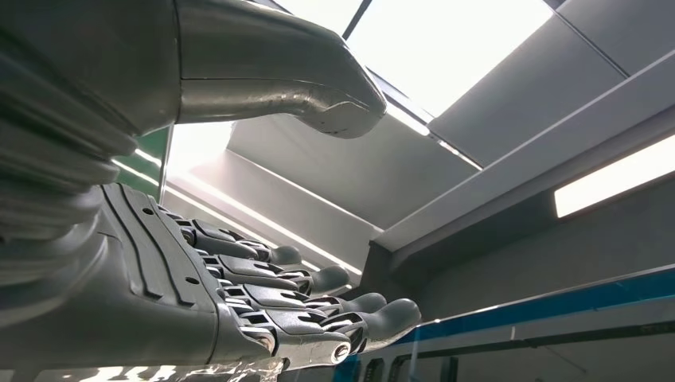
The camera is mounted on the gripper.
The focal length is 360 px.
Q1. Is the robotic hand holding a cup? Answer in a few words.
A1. No, it isn't.

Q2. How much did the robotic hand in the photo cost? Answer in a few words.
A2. Can't tell from the photo.

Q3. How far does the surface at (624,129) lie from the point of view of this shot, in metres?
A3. 2.49 m

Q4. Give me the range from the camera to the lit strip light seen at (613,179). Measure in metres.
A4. 1.76 m

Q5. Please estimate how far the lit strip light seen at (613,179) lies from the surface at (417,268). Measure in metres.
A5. 2.97 m

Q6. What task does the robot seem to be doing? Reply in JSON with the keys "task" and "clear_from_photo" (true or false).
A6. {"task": "no specific task visible; the open hand is held out below the ceiling", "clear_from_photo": false}

